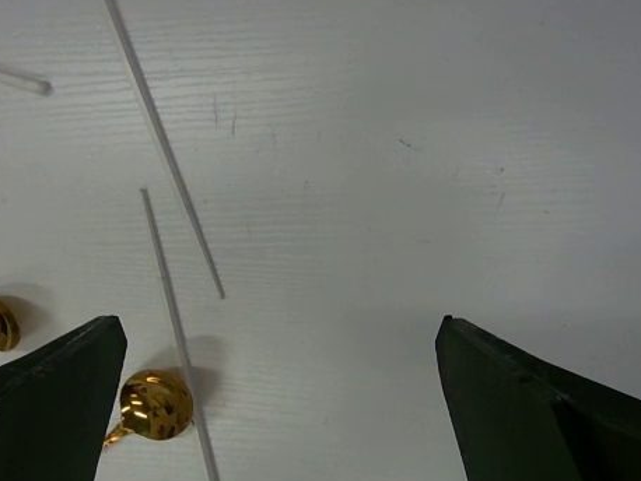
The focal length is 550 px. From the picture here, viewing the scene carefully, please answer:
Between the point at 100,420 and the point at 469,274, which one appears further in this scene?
the point at 469,274

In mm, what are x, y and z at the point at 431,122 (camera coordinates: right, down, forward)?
(53, -57, 272)

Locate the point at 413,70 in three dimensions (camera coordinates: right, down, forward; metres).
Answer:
(0.044, -0.081, 0.270)

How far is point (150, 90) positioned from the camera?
0.956ft

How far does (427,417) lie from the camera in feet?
0.95

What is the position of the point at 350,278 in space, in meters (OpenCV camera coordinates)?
(0.015, 0.020, 0.288)

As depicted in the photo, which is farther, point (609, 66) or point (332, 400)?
point (332, 400)

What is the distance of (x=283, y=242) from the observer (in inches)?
11.45

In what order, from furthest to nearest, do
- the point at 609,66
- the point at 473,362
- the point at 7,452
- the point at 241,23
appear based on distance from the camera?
the point at 241,23
the point at 609,66
the point at 473,362
the point at 7,452

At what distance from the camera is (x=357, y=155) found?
27.9 centimetres

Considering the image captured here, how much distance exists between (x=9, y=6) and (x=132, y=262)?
0.16m

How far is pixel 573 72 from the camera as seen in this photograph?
259mm

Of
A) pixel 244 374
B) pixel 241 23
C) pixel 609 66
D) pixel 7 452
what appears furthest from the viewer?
pixel 244 374

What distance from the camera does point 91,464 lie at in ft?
0.39

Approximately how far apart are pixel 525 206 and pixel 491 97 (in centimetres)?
5.4

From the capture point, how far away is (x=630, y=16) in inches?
9.97

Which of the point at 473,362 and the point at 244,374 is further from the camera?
the point at 244,374

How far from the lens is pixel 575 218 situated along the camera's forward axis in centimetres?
26.7

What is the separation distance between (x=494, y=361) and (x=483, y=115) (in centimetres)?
18.3

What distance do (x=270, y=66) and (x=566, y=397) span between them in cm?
23.1

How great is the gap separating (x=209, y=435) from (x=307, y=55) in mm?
216

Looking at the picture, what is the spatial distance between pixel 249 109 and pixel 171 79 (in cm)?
4.6

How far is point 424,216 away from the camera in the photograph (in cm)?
27.8
